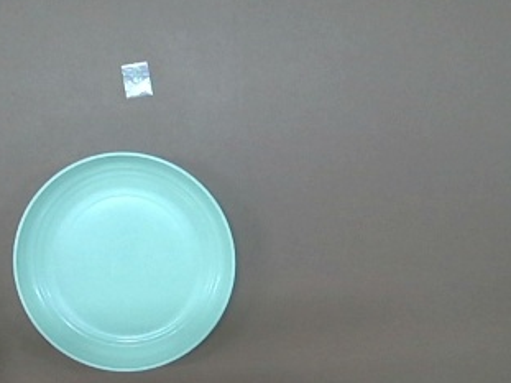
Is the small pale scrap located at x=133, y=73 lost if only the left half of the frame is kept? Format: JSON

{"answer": "no"}

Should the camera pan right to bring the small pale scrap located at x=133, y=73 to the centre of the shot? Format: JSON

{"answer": "no"}

